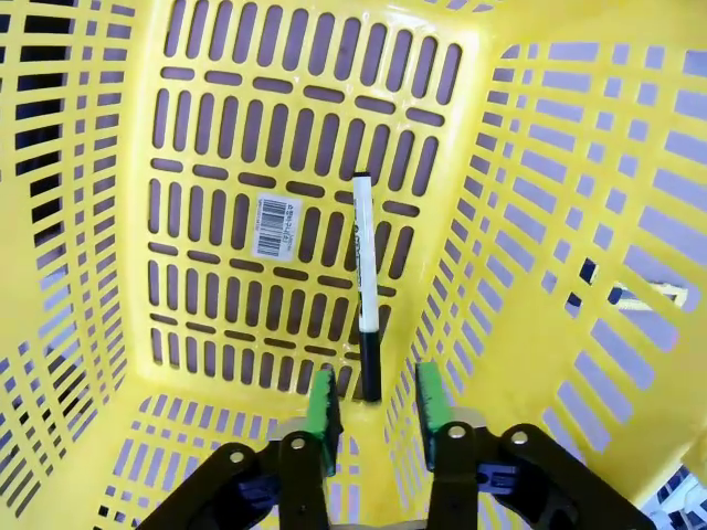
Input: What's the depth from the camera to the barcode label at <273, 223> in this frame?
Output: Depth: 0.228m.
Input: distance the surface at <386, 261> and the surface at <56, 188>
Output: About 0.186m, straight-line.
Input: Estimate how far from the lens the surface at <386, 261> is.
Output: The camera is 0.240m from the surface at <386, 261>.
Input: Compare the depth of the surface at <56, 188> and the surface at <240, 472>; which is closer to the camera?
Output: The closer one is the surface at <240, 472>.
